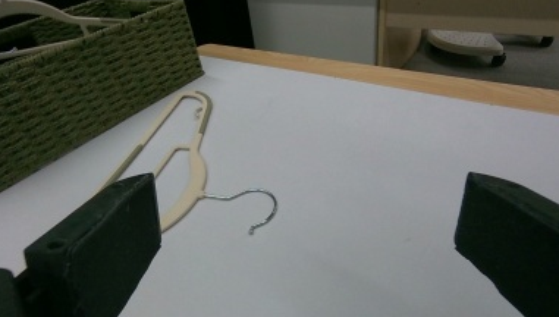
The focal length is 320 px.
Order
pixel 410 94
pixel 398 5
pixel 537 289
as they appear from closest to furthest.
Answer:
pixel 537 289 → pixel 410 94 → pixel 398 5

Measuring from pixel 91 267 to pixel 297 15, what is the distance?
68.14 inches

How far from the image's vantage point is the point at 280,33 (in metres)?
1.74

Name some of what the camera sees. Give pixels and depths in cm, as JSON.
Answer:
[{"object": "metal hook", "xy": [275, 206], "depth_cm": 29.1}]

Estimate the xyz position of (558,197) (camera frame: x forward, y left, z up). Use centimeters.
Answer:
(25.1, -22.1, -3.1)

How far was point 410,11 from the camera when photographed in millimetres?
1338

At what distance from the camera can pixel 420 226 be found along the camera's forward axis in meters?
0.25

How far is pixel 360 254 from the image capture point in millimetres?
239

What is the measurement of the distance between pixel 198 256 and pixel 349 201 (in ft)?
0.45

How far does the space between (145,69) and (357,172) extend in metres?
0.35

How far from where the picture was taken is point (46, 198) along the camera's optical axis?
1.147 feet

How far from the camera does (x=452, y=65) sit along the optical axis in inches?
67.67

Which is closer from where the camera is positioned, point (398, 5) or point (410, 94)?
point (410, 94)

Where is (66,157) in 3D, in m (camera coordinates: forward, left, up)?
(0.409, 0.276, 0.001)

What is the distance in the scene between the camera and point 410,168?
0.992ft

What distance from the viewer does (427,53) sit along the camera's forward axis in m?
1.87

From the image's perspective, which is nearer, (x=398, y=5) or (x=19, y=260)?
(x=19, y=260)

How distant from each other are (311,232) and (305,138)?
13.2cm
